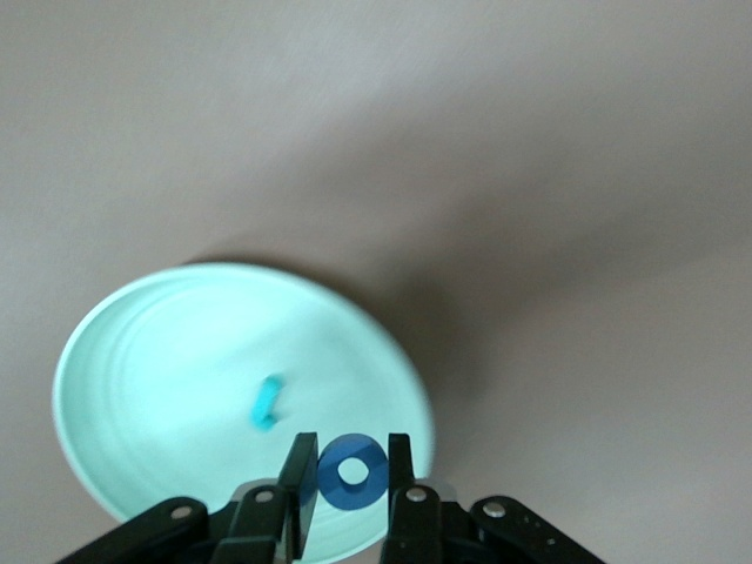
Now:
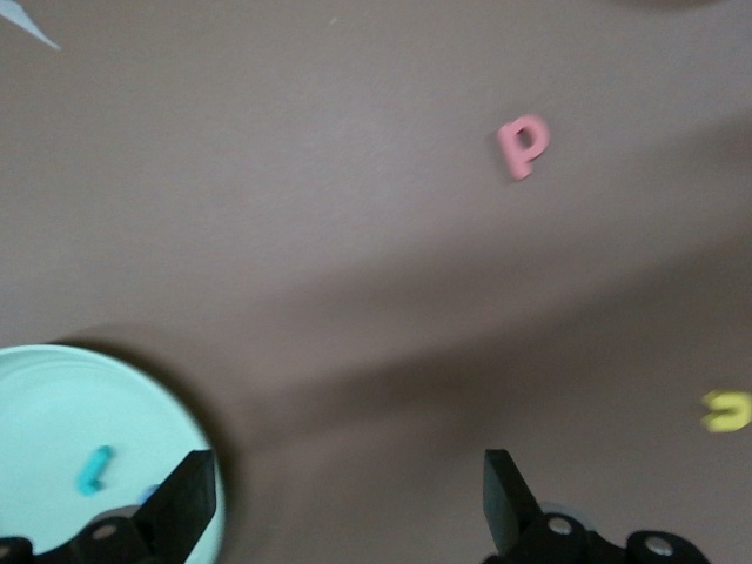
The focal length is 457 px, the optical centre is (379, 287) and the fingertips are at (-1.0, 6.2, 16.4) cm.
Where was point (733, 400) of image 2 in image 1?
out of view
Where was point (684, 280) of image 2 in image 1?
out of view
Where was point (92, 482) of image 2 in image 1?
[267, 416]
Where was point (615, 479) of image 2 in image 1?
out of view
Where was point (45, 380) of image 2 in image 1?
[189, 310]
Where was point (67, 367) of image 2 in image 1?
[212, 290]
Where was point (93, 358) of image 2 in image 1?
[237, 276]
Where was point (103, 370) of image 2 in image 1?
[252, 286]
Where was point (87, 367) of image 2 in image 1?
[235, 286]
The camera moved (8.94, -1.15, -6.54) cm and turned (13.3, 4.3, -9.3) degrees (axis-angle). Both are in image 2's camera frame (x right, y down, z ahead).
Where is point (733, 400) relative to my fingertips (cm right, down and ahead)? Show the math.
Same point in image 1: out of view, so can't triangulate
Estimated depth ≈ 28.1 cm
Right of the camera ≈ 22.1 cm
Down from the camera ≈ 7.0 cm
From the fingertips = (right, down, depth) - fingertips = (22.1, 7.0, 28.1) - (-1.0, 6.2, 16.4) = (23.1, 0.8, 11.7) cm
Would closing now pinch that exact spot? no
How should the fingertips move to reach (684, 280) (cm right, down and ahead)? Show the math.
Same point in image 1: out of view, so can't triangulate
Estimated depth ≈ 27.7 cm
Right of the camera ≈ 18.7 cm
Down from the camera ≈ -0.4 cm
From the fingertips = (right, down, depth) - fingertips = (18.7, -0.4, 27.7) - (-1.0, 6.2, 16.4) = (19.7, -6.6, 11.3) cm
Would closing now pinch that exact spot? no
